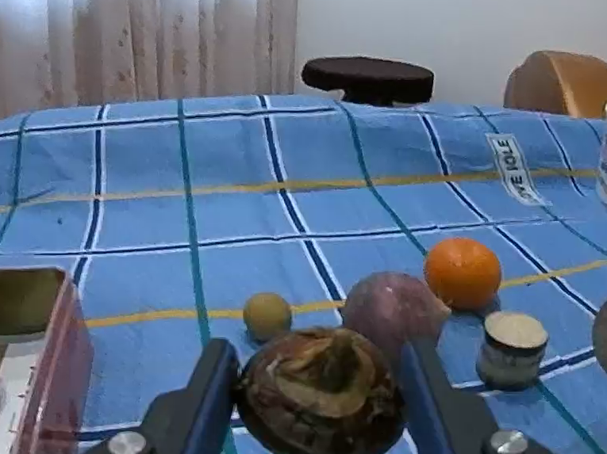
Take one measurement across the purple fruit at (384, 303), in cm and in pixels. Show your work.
Actual span ≈ 4.4 cm
Endpoints: (357, 283), (433, 340)
Apparent span = √((433 - 357)² + (340 - 283)²) = 95 px
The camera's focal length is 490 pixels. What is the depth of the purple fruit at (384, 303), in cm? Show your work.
Distance from the camera = focal length × actual span / apparent span = 490 × 4.4 / 95 = 22.7 cm
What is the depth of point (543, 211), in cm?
41.2
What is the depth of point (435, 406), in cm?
8.9
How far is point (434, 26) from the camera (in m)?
2.341
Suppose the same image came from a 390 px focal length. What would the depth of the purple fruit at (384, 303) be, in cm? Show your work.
Distance from the camera = focal length × actual span / apparent span = 390 × 4.4 / 95 = 18.1 cm
